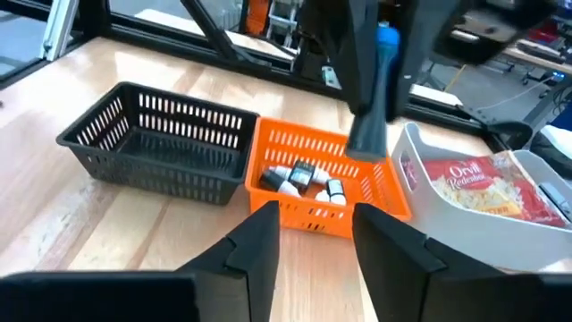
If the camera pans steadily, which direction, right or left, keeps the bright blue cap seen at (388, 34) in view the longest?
right
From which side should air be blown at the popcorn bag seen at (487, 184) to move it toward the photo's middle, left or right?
right
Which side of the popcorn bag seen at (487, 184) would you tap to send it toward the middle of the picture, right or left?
right
